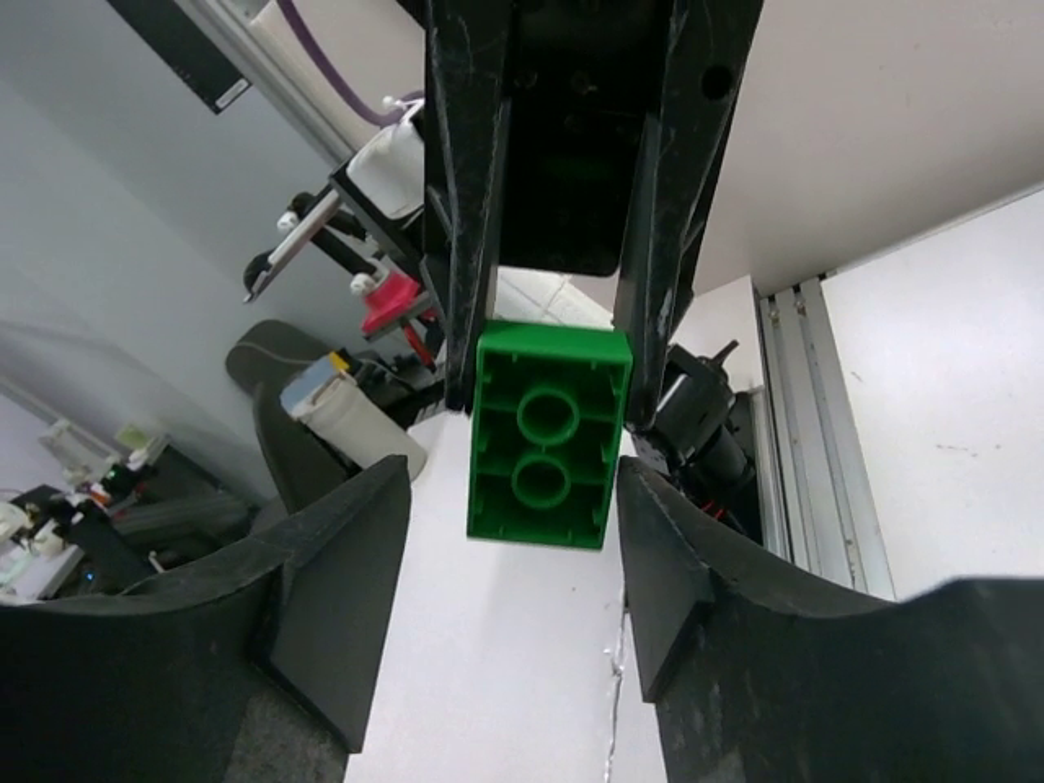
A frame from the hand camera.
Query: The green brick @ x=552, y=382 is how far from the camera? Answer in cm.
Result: 13.5 cm
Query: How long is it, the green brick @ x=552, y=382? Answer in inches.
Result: 2.0 in
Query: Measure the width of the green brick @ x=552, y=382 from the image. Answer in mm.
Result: 32 mm
